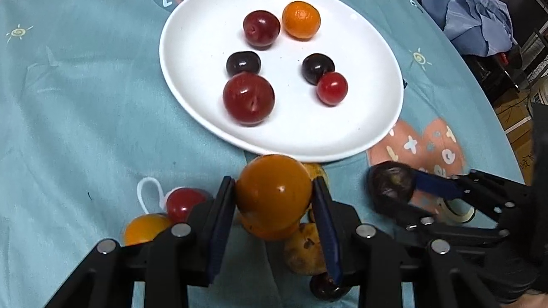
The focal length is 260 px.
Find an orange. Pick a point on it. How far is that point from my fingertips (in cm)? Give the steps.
Where the fingertips would meet: pixel (271, 184), depth ≈ 13.1 cm
Orange: pixel (272, 195), depth ≈ 10.4 cm
Ahead = object depth - fingertip depth = 10.4 - 13.1 = -2.7 cm
Right of the fingertips ≈ 0.0 cm
Down from the fingertips ≈ -0.2 cm
Straight-line distance = √(ahead² + right² + down²) = √((-2.7)² + 0.0² + (-0.2)²) = 2.7 cm
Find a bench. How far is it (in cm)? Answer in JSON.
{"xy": [65, 103], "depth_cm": 18.7}
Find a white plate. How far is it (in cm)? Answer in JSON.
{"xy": [380, 62], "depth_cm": 28.1}
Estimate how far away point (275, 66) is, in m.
0.262
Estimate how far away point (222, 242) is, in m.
0.085
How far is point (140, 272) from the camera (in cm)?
6.1
